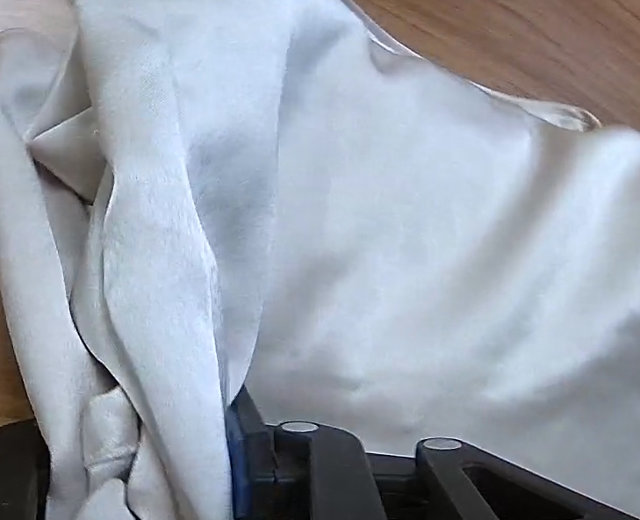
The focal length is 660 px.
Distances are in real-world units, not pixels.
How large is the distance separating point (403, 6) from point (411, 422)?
153mm

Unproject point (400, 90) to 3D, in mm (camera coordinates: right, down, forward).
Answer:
(24, -47, 179)

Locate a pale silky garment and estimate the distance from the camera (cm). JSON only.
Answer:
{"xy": [358, 198], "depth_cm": 16.8}

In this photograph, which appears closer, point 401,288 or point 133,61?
point 133,61

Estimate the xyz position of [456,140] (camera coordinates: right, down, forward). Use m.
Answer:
(0.041, -0.034, 0.185)

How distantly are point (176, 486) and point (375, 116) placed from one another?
112 millimetres

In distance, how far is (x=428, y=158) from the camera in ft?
0.588

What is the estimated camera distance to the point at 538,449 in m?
0.188

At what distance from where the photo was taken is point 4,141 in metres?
0.130

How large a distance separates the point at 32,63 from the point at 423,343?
0.127 m

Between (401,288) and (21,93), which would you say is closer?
(21,93)

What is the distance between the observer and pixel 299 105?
163 millimetres

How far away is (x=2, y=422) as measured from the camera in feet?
0.483

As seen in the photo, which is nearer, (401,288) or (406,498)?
(406,498)

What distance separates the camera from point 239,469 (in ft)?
0.335

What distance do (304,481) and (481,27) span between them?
21.7 cm

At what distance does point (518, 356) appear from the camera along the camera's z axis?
0.598 ft

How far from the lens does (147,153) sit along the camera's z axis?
0.114m
